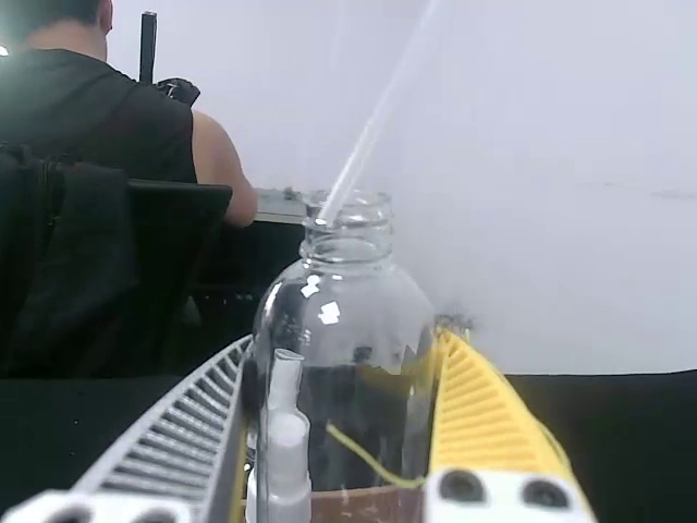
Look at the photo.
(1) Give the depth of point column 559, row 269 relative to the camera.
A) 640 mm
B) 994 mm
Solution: B
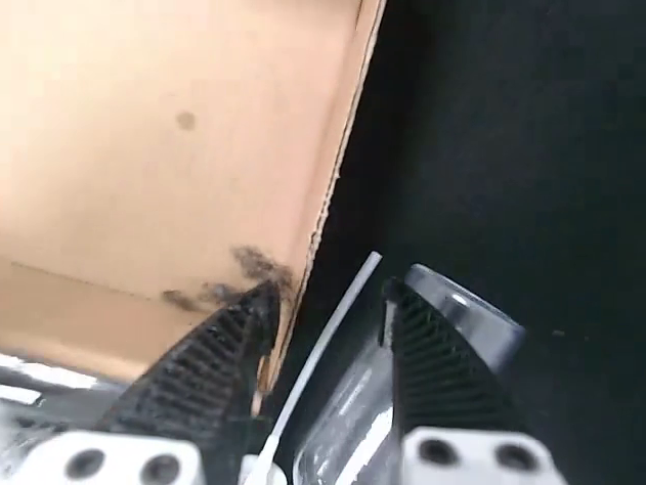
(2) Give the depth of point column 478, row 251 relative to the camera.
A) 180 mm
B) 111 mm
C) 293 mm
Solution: A
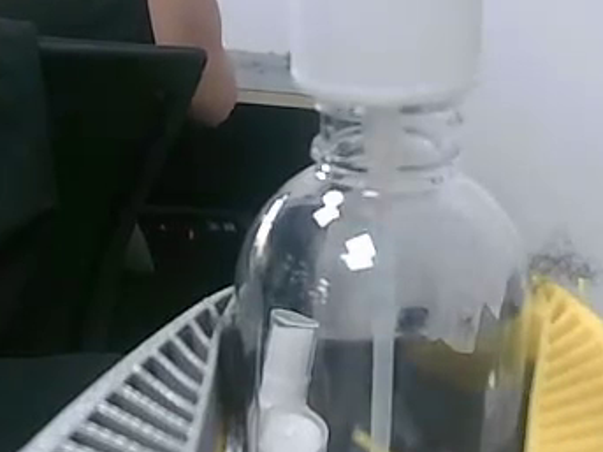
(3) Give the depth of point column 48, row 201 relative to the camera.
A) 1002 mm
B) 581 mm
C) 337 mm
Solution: B
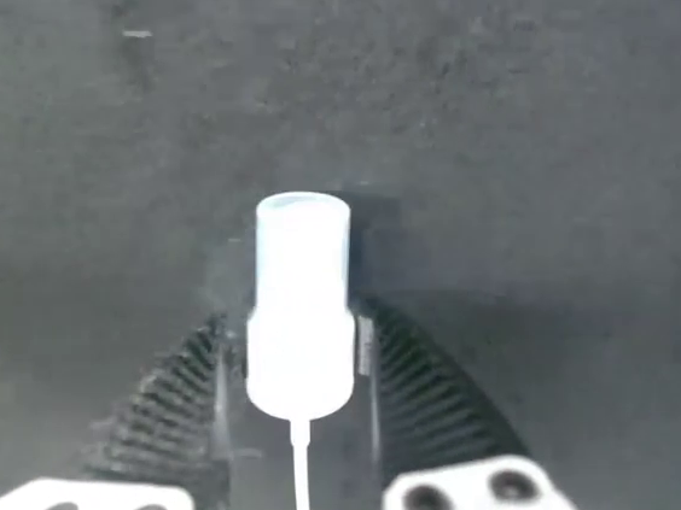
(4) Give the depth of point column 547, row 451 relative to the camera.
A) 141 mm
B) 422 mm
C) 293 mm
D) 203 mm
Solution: A
